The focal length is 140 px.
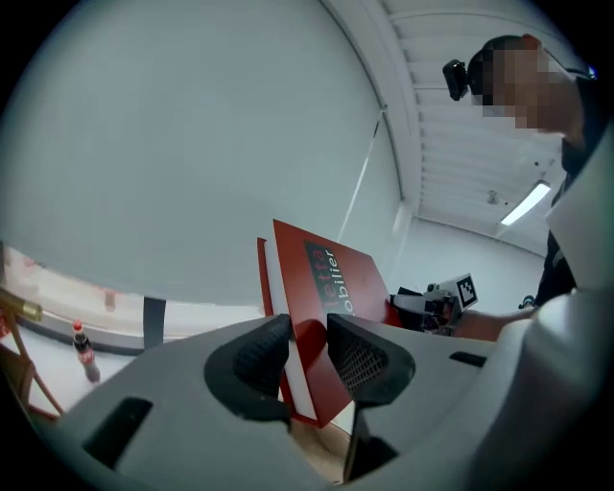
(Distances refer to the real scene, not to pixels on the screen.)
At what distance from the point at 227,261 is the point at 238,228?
0.12 m

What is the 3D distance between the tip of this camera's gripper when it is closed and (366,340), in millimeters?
53

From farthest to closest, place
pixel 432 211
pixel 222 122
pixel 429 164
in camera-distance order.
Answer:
1. pixel 432 211
2. pixel 429 164
3. pixel 222 122

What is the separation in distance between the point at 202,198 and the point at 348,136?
2.821 feet

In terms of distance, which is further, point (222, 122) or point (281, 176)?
point (281, 176)

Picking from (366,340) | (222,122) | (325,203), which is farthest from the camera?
(325,203)

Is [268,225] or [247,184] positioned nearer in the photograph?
[247,184]

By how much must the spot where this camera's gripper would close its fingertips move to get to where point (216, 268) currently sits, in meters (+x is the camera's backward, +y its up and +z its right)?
(-0.309, -0.021, -0.305)

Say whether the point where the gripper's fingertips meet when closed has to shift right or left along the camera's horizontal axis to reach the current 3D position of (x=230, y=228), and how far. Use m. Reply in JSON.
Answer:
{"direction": "left", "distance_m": 0.255}

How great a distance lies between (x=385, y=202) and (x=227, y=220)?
1.72 metres

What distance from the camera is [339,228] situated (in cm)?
91.7

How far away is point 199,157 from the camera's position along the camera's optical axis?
30.0cm

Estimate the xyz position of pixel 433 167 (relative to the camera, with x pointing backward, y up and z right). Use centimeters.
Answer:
(-163.7, 119.5, 191.0)

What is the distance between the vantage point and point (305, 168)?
0.58 meters

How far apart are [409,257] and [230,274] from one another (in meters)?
3.56

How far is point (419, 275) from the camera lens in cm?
267.3

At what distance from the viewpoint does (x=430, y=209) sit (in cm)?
267.0

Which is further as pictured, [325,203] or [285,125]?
[325,203]

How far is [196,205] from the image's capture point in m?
0.33

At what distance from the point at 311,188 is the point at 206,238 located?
0.48 metres

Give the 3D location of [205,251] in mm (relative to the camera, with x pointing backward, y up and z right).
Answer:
(-383, -20, -310)

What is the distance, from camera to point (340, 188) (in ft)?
2.66

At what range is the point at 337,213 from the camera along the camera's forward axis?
2.800ft

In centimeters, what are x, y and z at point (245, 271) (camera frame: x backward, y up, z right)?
(-50.2, -9.9, -23.2)

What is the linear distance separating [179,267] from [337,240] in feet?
2.70

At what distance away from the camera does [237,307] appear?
50.6cm

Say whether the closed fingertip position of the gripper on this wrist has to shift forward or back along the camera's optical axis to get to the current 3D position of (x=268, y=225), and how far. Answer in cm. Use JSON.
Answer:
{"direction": "forward", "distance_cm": 41.8}
